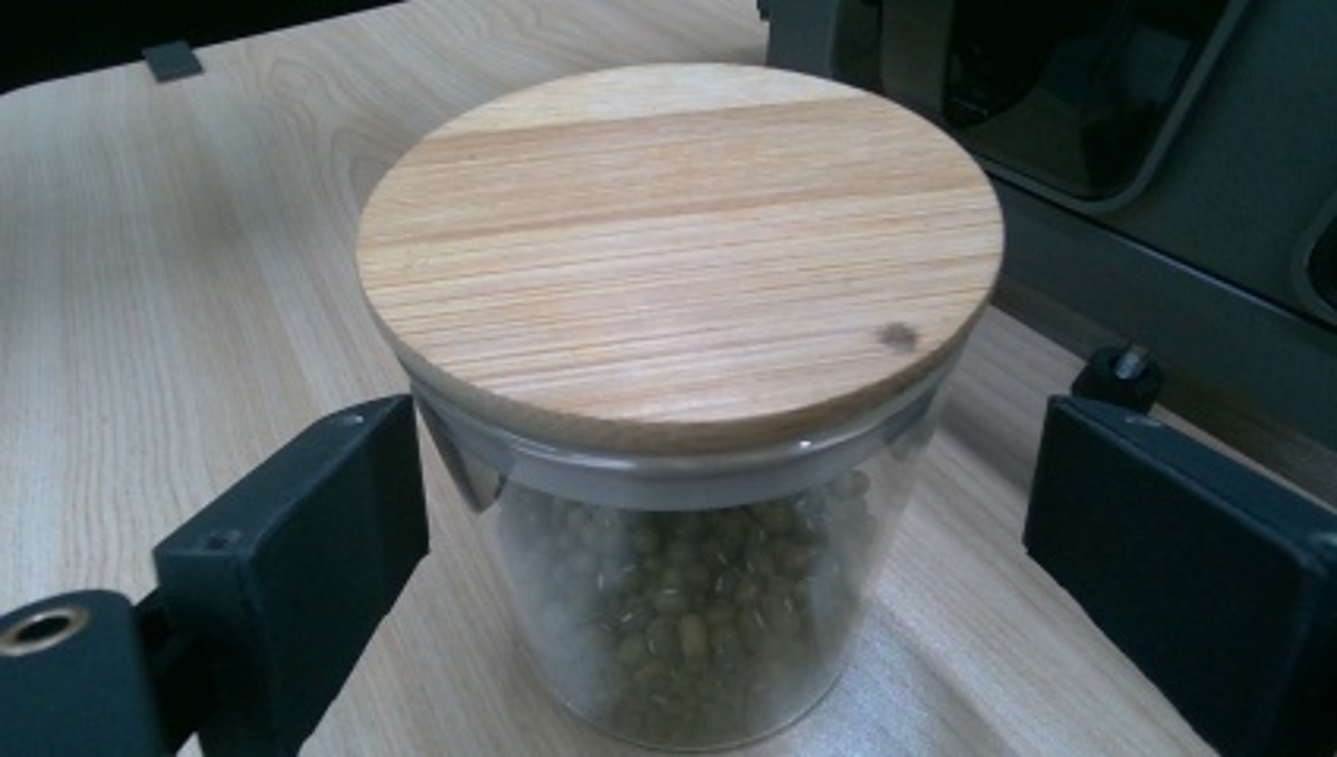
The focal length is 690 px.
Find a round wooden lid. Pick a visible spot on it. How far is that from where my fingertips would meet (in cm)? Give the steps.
Where the fingertips would meet: at (721, 431), depth ≈ 11.2 cm
Round wooden lid: at (679, 247), depth ≈ 8.4 cm
Ahead = object depth - fingertip depth = 8.4 - 11.2 = -2.8 cm
Right of the fingertips ≈ -0.7 cm
Down from the fingertips ≈ -2.4 cm
Total distance = √(ahead² + right² + down²) = √((-2.8)² + (-0.7)² + (-2.4)²) = 3.8 cm
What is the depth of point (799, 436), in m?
0.068
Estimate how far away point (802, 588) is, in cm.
9.5
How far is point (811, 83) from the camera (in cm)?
11.3
